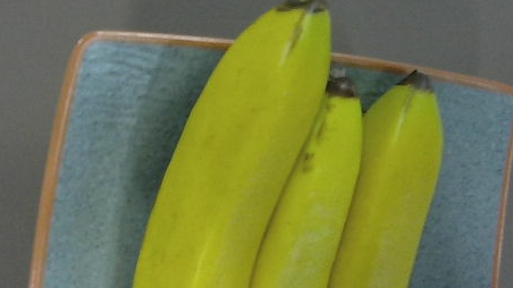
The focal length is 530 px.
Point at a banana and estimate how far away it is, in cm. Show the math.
Location: (245, 132)
Opposite edges: (173, 157), (279, 192)
Span in pixels = √((279 − 173)² + (192 − 157)²) = 112 px
Actual span ≈ 3.5 cm
Depth = focal length × actual span / span in pixels = 530 × 3.5 / 112 = 16.6 cm
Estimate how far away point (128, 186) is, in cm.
18.7
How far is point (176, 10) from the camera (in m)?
0.25
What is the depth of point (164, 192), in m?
0.17
